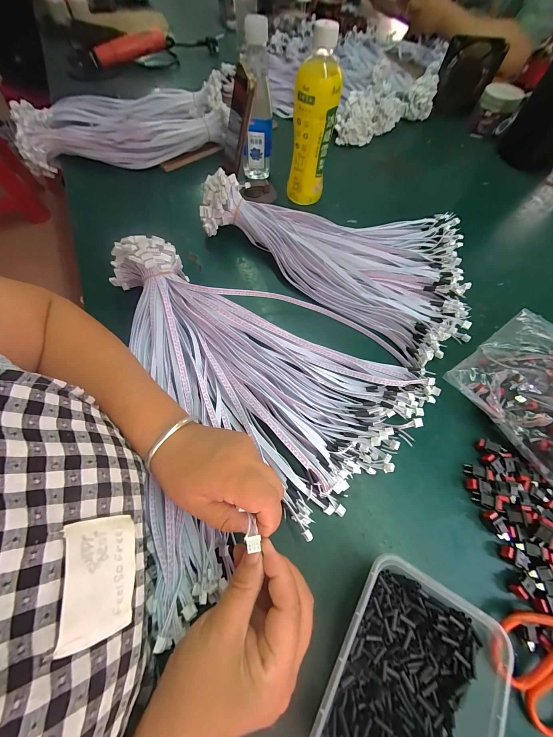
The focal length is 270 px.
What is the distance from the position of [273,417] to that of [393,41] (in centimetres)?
126.2

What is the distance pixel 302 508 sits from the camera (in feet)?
0.854

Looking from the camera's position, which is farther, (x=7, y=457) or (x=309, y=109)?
(x=309, y=109)

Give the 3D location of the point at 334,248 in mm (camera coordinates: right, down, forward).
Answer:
(90, -188, 414)

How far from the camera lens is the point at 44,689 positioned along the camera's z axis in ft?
0.382

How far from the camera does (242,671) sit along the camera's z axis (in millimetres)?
150

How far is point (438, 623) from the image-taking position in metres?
0.218

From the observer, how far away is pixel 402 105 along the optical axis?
1.958 ft

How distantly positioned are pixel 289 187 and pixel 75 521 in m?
0.556

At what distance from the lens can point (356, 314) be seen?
37.6cm

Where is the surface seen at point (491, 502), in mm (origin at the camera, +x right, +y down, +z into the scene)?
(220, 137, 271)

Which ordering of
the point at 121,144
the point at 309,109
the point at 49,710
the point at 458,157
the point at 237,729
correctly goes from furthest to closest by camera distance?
the point at 458,157 → the point at 121,144 → the point at 309,109 → the point at 237,729 → the point at 49,710

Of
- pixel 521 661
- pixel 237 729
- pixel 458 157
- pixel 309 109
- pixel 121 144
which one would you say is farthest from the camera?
pixel 458 157

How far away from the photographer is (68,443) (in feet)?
0.560

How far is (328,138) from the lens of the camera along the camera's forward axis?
416 millimetres

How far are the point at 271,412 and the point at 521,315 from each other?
14.58 inches

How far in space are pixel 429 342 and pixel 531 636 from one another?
0.282 metres

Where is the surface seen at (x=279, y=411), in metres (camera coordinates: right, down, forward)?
(0.004, 0.048, 0.297)

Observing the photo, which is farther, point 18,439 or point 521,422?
point 521,422

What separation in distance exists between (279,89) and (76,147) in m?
0.532

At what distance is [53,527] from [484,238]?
2.306 feet

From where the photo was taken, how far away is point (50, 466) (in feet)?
0.518
